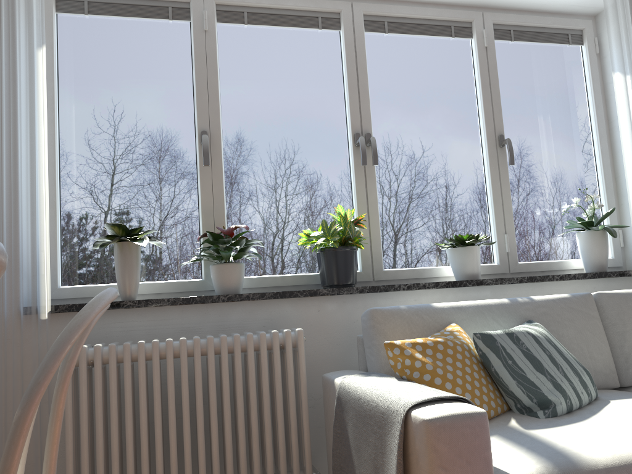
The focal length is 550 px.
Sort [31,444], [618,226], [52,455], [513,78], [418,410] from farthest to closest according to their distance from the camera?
[513,78]
[618,226]
[31,444]
[418,410]
[52,455]

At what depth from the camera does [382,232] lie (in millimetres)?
2768

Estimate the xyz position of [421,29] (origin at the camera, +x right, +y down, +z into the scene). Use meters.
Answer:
(0.57, -1.17, 2.95)

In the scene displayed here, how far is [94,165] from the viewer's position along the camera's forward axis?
2469 mm

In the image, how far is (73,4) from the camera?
8.26 feet

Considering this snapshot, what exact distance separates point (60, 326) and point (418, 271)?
64.6 inches

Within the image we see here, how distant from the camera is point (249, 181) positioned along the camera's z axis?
104 inches

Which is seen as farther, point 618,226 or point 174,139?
point 618,226

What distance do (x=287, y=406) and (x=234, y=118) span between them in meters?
1.38

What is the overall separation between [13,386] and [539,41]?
10.2 feet

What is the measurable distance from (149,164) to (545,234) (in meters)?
2.11

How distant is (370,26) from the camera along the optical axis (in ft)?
9.44

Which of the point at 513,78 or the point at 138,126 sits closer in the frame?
the point at 138,126

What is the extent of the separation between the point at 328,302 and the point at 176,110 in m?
1.16

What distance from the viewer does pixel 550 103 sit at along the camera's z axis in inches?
123

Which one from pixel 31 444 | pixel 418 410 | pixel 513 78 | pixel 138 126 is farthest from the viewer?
pixel 513 78

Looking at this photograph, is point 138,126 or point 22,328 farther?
point 138,126

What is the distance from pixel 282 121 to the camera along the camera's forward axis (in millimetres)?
2710

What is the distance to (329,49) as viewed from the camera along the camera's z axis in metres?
2.82

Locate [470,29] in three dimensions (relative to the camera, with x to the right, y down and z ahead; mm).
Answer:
(854, -1197, 3024)

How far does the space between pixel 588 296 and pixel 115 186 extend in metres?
2.14

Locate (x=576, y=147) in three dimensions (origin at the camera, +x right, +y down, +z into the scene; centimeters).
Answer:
(148, -56, 312)

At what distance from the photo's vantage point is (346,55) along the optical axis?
2.79 metres
